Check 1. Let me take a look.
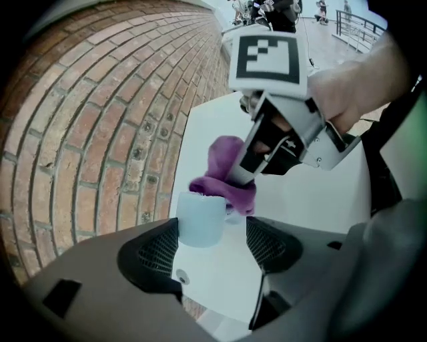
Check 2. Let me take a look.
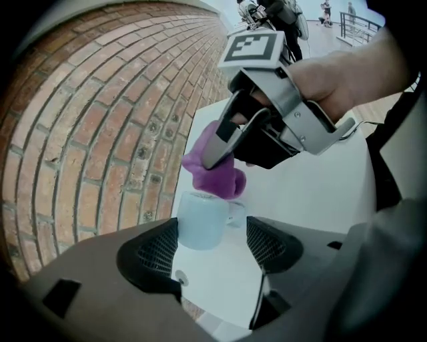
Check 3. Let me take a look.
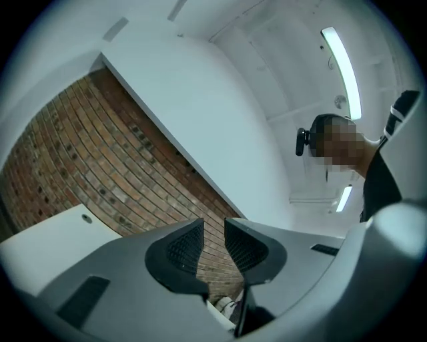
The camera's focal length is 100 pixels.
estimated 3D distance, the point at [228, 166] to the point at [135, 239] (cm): 83
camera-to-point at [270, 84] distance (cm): 117
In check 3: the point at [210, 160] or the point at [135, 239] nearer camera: point at [135, 239]
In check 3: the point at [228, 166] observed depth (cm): 85
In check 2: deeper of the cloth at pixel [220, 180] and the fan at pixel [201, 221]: cloth
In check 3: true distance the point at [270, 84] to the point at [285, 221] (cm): 305
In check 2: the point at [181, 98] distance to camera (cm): 39
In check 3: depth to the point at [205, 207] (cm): 85
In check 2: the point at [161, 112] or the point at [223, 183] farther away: point at [161, 112]
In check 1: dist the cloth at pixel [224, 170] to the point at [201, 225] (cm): 9
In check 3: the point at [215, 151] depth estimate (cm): 78
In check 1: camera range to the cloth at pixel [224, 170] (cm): 15
